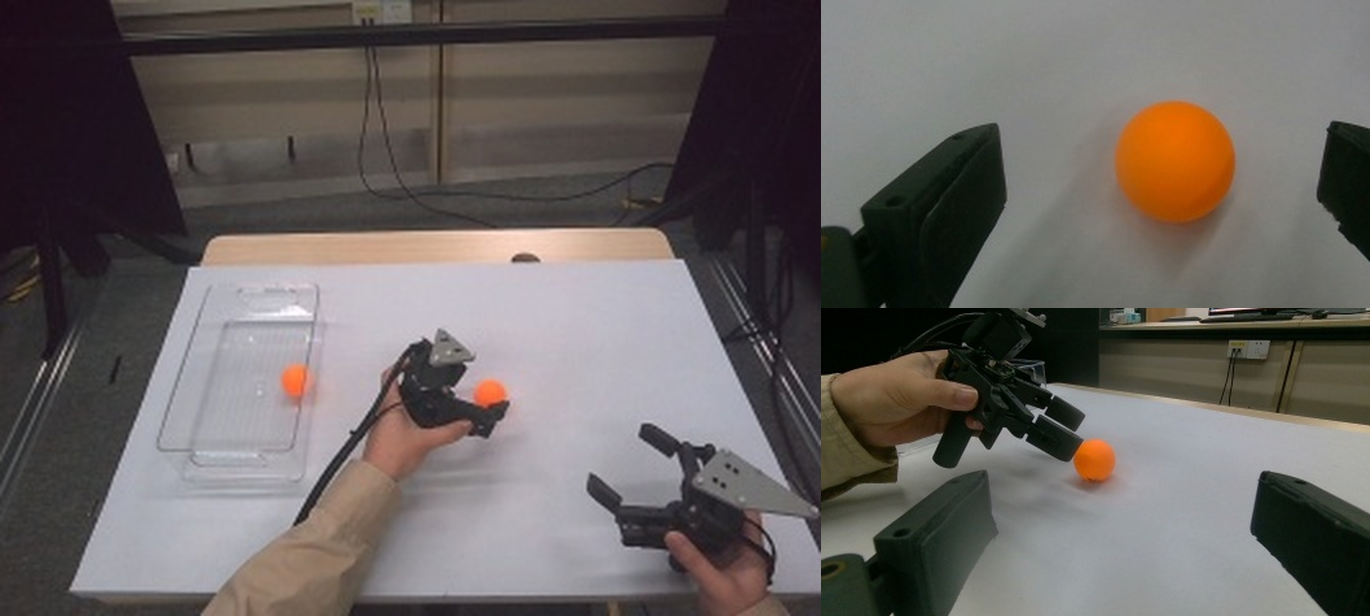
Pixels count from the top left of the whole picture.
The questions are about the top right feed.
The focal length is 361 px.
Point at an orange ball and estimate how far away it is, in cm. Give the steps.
Position in the image: (1176, 160)
Endpoints: (1166, 222), (1183, 102)
Span in pixels = √((1183 - 1166)² + (222 - 102)²) = 121 px
Physical span ≈ 3.8 cm
Distance from the camera = focal length × physical span / span in pixels = 361 × 3.8 / 121 = 11.3 cm
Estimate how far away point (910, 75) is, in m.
0.157
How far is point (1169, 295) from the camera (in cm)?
11.5
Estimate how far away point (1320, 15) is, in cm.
21.1
